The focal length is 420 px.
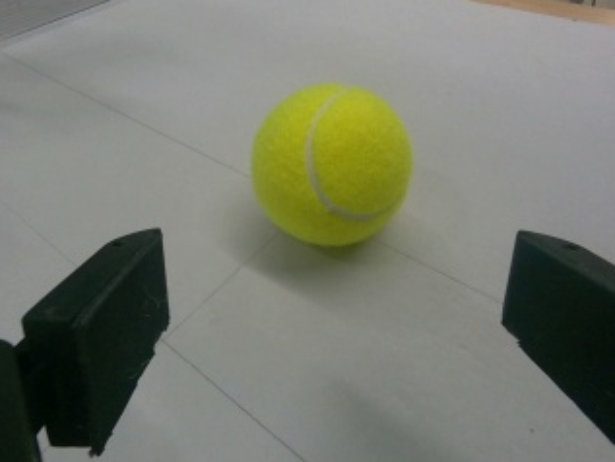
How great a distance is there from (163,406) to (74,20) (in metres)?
0.40

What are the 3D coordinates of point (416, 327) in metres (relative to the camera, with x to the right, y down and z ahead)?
(0.042, 0.037, 0.165)

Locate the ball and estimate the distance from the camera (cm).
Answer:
[332,164], 14.8 cm

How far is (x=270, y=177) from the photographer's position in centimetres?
16.0

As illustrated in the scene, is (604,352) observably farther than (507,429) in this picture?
No

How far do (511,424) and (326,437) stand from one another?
0.199 feet

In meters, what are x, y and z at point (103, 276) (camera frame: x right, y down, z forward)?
(-0.035, 0.008, 0.072)

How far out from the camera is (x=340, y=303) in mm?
173

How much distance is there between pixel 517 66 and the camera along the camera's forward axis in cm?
30.1

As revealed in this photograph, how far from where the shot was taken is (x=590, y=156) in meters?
0.23

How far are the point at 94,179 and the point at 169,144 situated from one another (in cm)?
4.8

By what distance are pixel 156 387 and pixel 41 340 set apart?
0.10 meters

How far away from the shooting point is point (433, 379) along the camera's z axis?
0.494ft

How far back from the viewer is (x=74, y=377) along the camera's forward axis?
0.06 meters

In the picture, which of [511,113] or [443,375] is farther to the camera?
[511,113]

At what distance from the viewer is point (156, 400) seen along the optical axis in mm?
148

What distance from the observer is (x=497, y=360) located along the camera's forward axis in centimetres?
15.5

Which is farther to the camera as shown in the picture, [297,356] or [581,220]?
[581,220]
